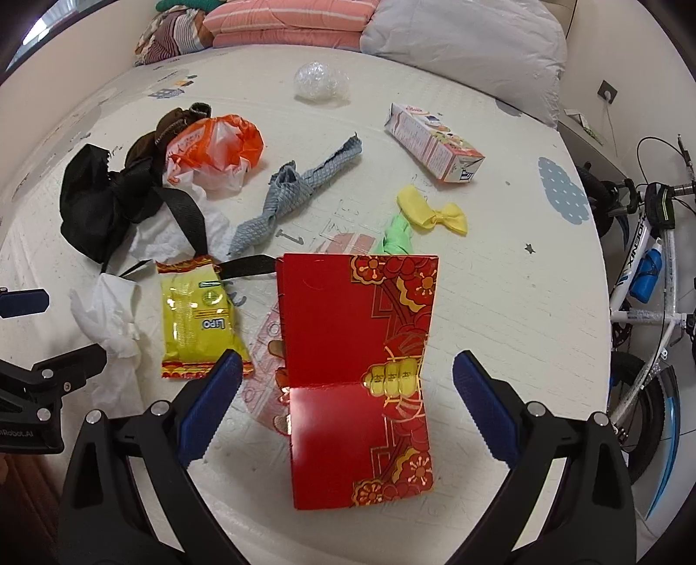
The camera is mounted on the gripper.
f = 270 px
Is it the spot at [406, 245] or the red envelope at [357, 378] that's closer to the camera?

red envelope at [357, 378]

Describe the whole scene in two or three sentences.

Assorted items lie on a pale, bed-like surface, including a red envelope with gold decoration, a yellow packet, a carton, an orange-red plastic bag and several pieces of fabric. Dark gripper jaws reach in from the bottom and left edges. Pillows or cushions sit at the back, and a white bicycle stands on the right.

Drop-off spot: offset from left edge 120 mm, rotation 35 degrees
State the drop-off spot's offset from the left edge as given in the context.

120 mm

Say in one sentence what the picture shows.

A gripper is positioned over a pale surface scattered with small household items, with a bicycle standing to the right.

